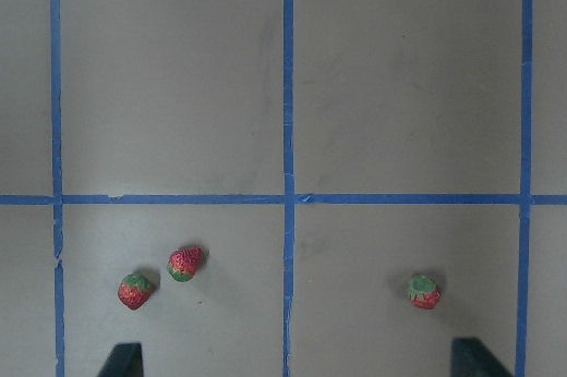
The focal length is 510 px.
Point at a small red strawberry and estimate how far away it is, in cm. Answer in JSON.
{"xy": [136, 288], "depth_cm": 50.7}
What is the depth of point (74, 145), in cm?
53.2
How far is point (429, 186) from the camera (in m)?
0.51
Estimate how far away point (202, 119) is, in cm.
52.4
